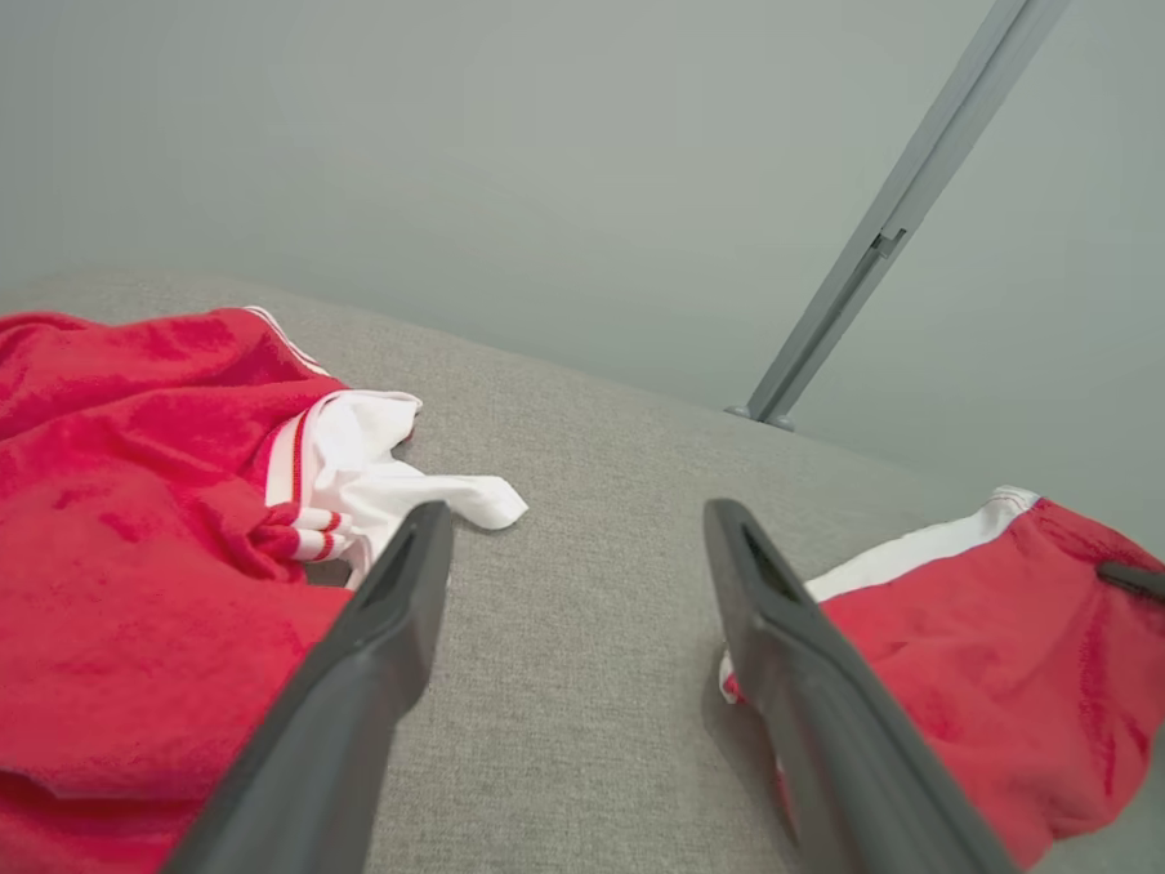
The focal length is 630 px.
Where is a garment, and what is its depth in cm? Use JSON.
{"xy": [1026, 660], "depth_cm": 29.6}
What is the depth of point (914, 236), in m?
0.696
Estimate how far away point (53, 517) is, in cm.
14.8
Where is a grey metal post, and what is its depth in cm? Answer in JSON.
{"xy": [1021, 18], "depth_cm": 57.2}
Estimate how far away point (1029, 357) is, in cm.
80.7
